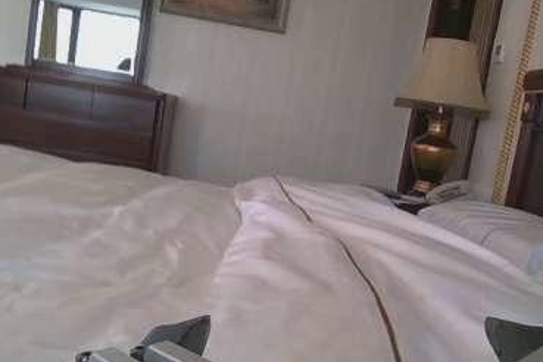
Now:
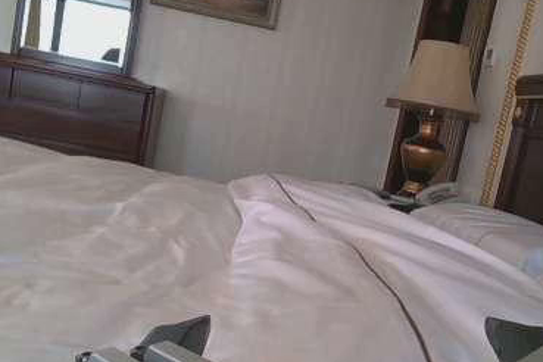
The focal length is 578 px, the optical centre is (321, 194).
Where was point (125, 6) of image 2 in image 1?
[137, 15]
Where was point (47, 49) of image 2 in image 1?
[64, 60]
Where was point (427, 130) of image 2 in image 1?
[436, 128]
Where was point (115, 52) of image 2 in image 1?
[128, 61]
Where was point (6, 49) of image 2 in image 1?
[20, 61]
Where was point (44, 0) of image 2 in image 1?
[60, 13]
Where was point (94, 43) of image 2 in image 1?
[110, 53]
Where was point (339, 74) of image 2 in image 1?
[349, 75]
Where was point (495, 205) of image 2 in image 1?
[506, 202]
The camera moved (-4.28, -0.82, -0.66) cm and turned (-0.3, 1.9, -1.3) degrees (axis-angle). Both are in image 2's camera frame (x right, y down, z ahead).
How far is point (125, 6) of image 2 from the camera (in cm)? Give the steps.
Match in image 1: (137, 15)
Lens distortion: small
Corrected for the turn = (137, 15) rotated by (0.3, -1.9, 1.3) degrees = (120, 5)
Disparity in x = 120 - 125 = -5 px, too small to triangulate
Depth: about 349.4 cm
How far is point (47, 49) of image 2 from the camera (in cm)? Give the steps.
Match in image 1: (64, 60)
Lens distortion: small
Corrected for the turn = (64, 60) rotated by (0.3, -1.9, 1.3) degrees = (44, 49)
Disparity in x = 44 - 47 = -3 px, too small to triangulate
Depth: about 346.5 cm
